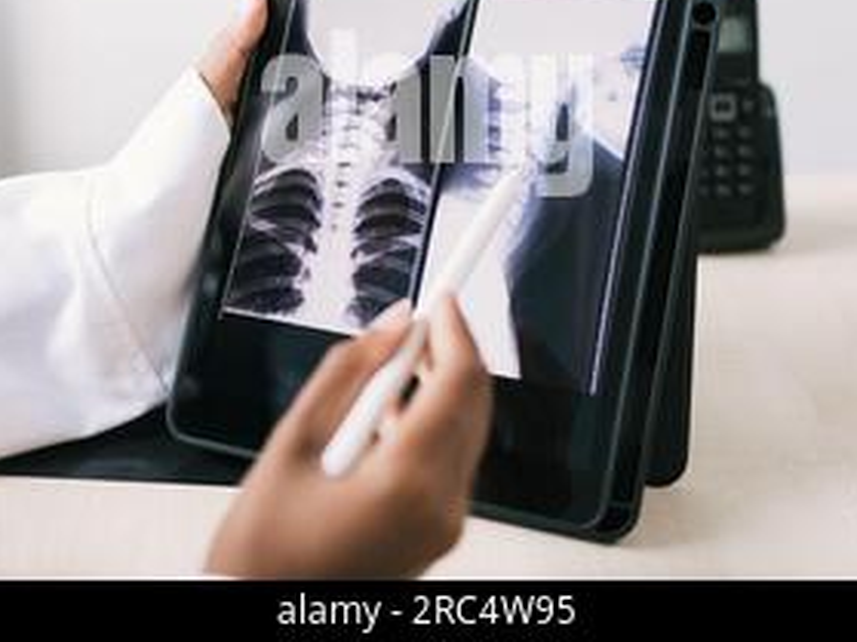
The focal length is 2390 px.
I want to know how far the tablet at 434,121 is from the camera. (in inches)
It's roughly 37.4 in from the lens.
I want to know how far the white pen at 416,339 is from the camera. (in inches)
It's roughly 31.6 in from the lens.
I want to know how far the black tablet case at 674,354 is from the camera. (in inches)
It's roughly 39.3 in from the lens.
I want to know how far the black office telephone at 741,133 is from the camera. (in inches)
It's roughly 52.9 in from the lens.
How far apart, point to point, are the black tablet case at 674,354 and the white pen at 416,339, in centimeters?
Approximately 22.5 cm.
